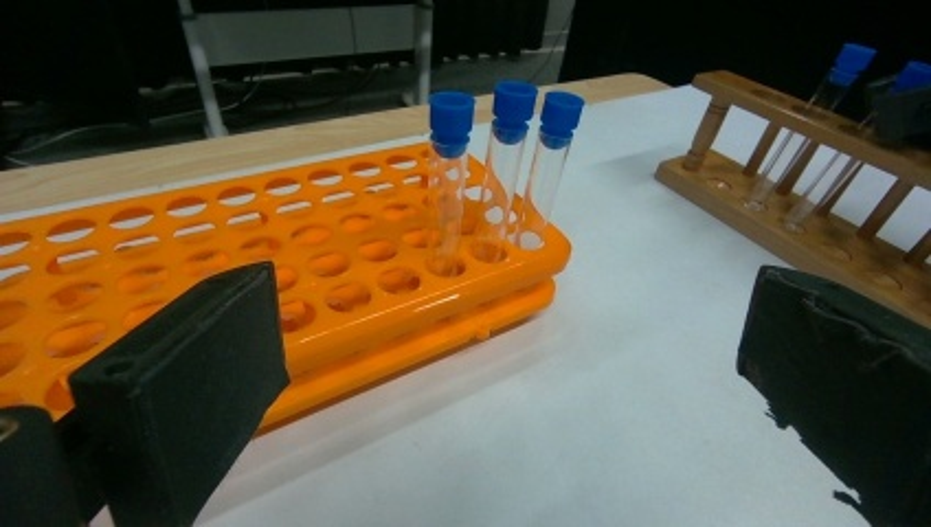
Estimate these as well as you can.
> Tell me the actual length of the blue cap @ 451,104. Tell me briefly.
Maybe 2.2 centimetres.
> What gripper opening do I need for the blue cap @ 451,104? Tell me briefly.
1.4 centimetres or so.
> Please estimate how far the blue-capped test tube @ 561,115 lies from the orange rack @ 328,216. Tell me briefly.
That's roughly 11.7 centimetres.
